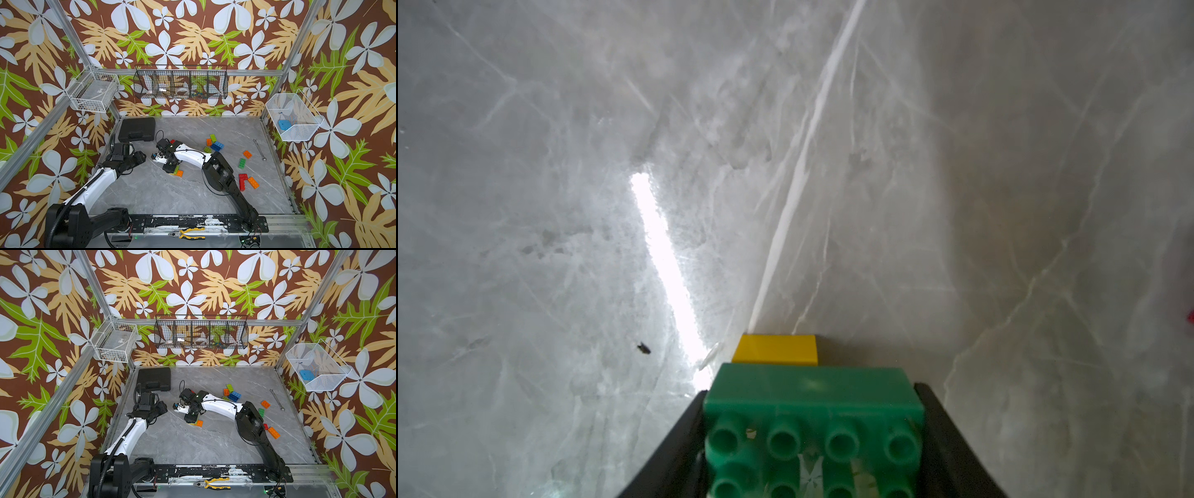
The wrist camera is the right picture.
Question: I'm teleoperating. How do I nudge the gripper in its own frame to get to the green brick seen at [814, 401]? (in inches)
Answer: Should be 0.2 in to the right, 0.7 in up and 0.4 in back.

